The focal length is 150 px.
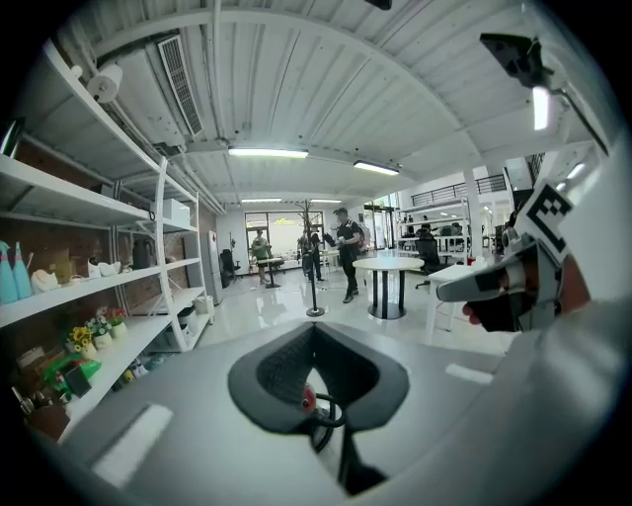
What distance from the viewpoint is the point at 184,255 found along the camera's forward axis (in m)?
2.272

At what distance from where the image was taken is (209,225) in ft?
13.288

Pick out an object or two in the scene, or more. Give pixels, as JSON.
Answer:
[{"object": "red vacuum", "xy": [308, 398]}]

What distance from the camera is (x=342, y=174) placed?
3.521 m

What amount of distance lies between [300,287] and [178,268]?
2585mm

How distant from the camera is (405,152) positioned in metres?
2.414

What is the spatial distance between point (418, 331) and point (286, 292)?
8.470 ft

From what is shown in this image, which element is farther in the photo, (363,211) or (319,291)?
(363,211)

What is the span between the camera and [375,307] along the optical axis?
2.047 m

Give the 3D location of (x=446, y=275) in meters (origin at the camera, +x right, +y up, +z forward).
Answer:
(1.031, -0.165, 0.938)

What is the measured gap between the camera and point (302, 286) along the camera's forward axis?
11.850ft

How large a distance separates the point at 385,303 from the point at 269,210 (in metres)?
4.676

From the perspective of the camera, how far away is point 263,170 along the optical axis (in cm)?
298.2

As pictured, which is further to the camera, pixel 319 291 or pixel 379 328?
pixel 319 291

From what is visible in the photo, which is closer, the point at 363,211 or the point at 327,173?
the point at 327,173

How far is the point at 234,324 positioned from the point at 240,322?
0.089 m

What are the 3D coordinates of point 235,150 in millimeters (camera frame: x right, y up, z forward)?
(-1046, 1371, 1611)

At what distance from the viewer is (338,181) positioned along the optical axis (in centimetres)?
396.7
